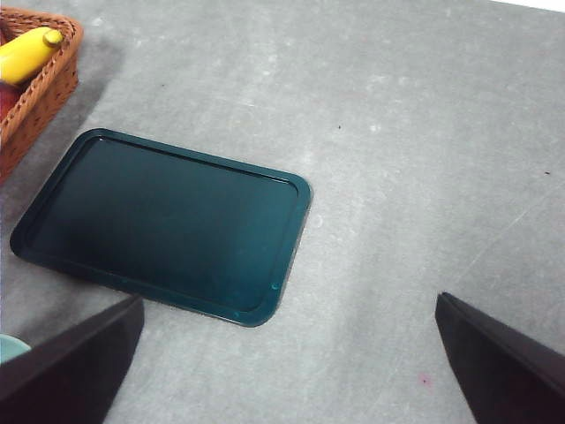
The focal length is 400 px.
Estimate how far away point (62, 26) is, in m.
0.461
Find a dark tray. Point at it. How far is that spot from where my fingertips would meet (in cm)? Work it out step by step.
Where the fingertips would meet: pixel (292, 306), depth ≈ 12.3 cm
Dark tray: pixel (169, 222), depth ≈ 39.9 cm
Ahead = object depth − fingertip depth = 39.9 − 12.3 = 27.6 cm
Right of the fingertips ≈ -12.2 cm
Down from the fingertips ≈ -1.8 cm
Straight-line distance = √(ahead² + right² + down²) = √(27.6² + (-12.2)² + (-1.8)²) = 30.2 cm
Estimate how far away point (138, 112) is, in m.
0.477
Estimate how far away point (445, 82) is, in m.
0.498
